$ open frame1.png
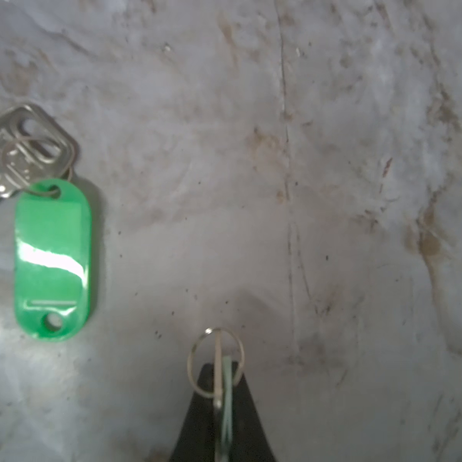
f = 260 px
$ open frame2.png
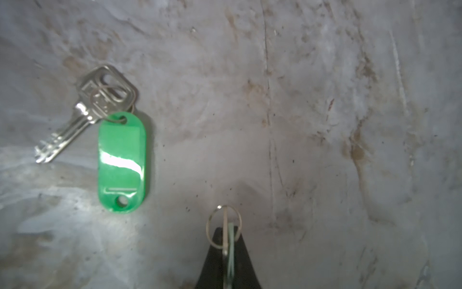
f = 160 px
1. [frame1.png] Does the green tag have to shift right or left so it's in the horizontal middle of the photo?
right
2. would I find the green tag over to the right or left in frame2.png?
left
